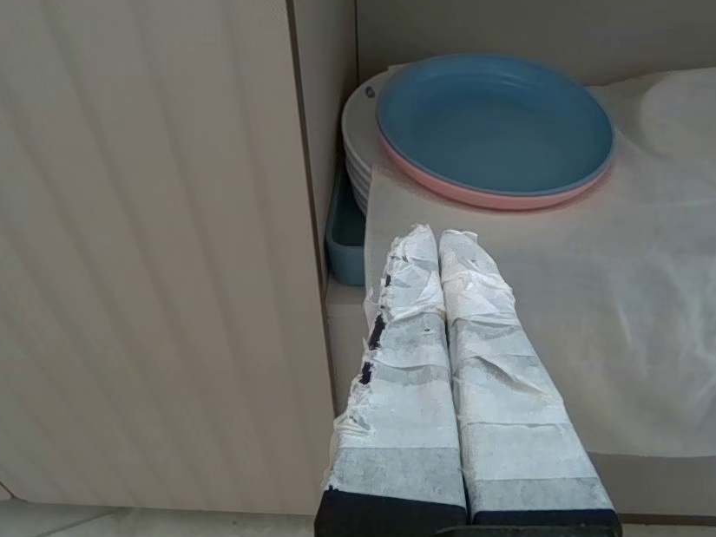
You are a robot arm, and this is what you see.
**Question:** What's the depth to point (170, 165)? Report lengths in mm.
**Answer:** 323 mm

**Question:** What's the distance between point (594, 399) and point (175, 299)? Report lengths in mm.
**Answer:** 339 mm

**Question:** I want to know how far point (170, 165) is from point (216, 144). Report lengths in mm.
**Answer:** 33 mm

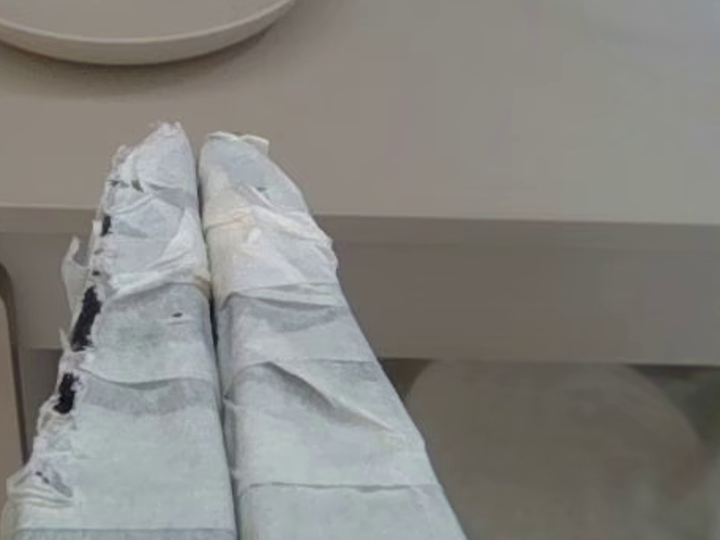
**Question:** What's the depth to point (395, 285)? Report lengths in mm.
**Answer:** 421 mm

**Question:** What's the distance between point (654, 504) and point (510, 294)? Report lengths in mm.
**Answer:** 467 mm

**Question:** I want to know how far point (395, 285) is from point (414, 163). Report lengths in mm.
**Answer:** 49 mm

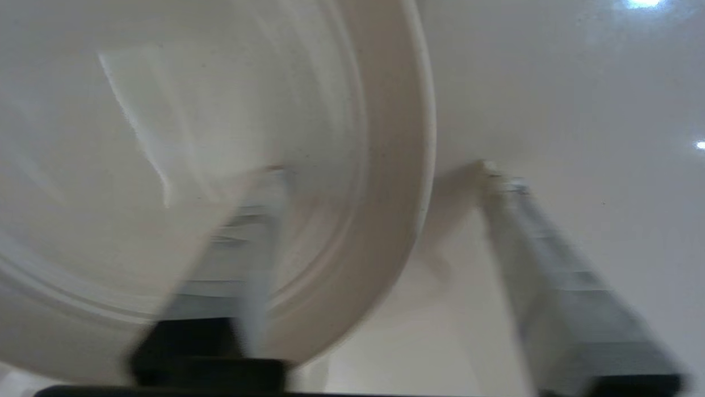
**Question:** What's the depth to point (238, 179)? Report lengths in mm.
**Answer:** 174 mm

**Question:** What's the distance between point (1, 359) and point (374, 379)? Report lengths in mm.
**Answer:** 186 mm

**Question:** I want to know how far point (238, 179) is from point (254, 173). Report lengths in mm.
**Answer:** 9 mm

